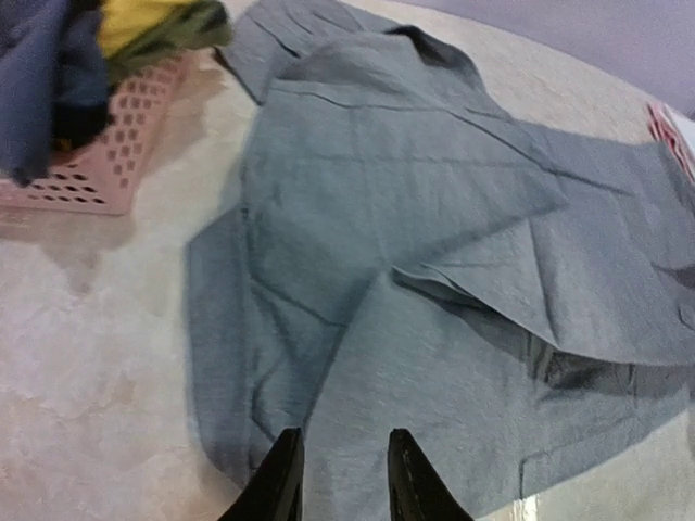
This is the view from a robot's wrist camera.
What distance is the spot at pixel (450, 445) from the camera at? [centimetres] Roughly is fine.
Estimated at 19 centimetres.
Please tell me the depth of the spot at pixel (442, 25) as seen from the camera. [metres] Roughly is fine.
The depth is 0.40 metres.
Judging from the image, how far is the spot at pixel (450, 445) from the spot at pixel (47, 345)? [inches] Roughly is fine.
Around 10 inches.
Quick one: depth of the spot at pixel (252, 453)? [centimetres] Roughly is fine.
Close to 18 centimetres.
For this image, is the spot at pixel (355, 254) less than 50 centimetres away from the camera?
yes
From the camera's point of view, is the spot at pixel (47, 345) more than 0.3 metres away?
no
